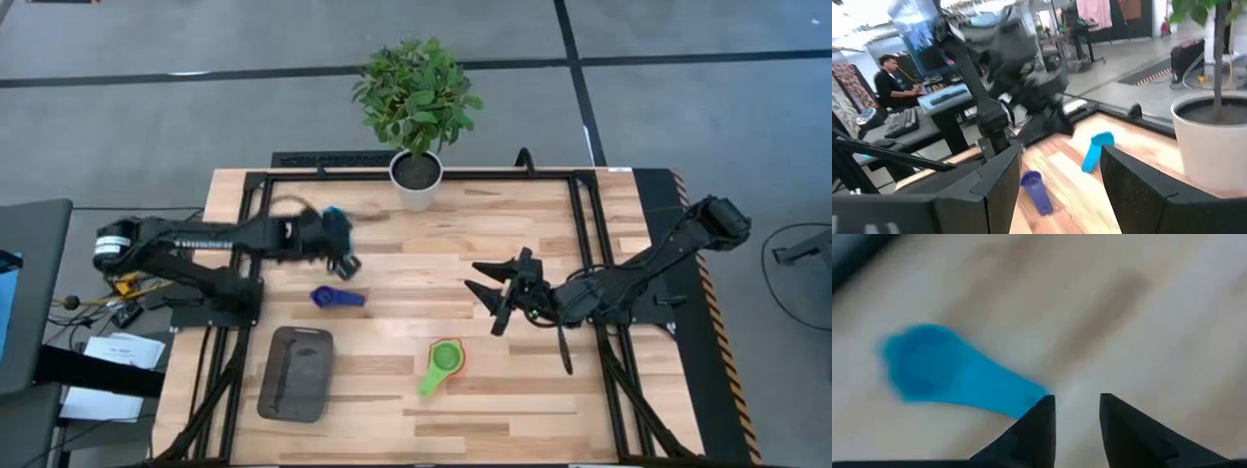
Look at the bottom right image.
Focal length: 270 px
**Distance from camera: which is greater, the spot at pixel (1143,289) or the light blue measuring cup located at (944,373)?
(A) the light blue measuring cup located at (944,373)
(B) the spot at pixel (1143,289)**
(B)

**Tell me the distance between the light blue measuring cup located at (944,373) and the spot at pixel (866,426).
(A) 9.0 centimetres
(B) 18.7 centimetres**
(A)

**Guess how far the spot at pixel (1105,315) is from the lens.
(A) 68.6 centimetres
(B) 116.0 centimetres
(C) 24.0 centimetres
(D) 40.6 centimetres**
(C)

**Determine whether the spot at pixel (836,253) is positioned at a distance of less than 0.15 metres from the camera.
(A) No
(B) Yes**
(A)

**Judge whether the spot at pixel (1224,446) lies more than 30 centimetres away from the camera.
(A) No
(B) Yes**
(A)

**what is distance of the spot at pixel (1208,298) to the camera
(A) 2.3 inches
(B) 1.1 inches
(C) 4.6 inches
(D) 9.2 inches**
(D)

